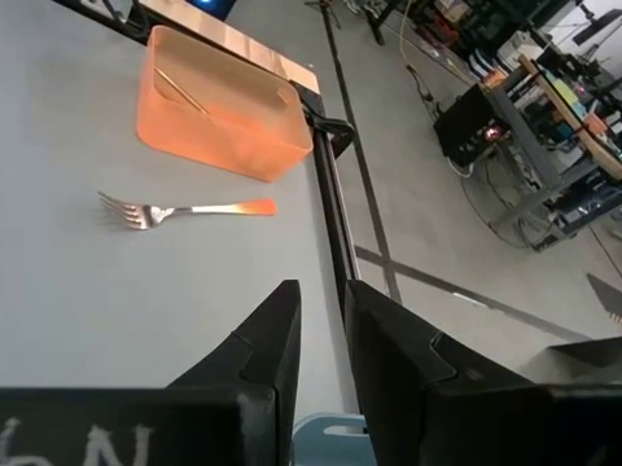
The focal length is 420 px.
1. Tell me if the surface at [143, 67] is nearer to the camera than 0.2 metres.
No.
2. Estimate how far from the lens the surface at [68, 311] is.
0.28 metres.
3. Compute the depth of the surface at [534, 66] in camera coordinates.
3.19 metres.
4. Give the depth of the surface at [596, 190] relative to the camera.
3.04 metres.
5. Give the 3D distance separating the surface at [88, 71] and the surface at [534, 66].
3.53 metres.
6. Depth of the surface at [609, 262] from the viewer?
4.29 metres.
